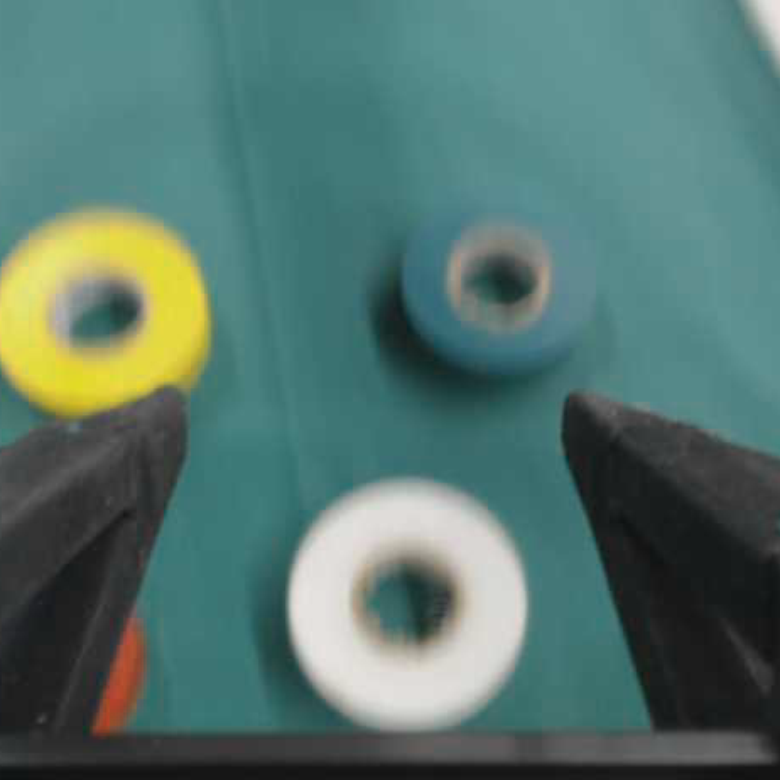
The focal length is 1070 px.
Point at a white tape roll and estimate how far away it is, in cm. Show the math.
Location: (385, 682)
Edge pixels: (289, 605), (525, 605)
Size in pixels = 525 - 289 = 236 px
Physical size: about 7.6 cm
Distance from the camera = focal length * physical size / size in pixels = 1070 * 7.6 / 236 = 34.5 cm
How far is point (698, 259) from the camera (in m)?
0.42
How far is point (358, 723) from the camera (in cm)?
35.2
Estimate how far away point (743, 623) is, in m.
0.10
